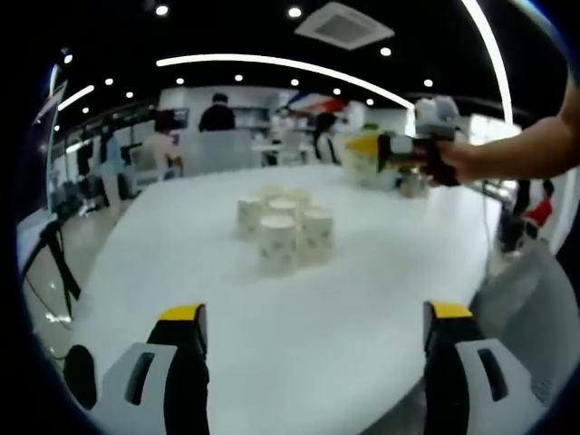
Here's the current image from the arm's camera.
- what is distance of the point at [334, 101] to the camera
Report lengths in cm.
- 507.9 cm
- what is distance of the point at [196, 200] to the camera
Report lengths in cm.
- 58.5 cm
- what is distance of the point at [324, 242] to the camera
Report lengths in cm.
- 31.6 cm
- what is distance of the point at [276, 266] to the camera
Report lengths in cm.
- 28.7 cm
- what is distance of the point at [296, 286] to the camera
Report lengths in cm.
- 27.5 cm
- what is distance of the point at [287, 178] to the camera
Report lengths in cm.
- 90.8 cm
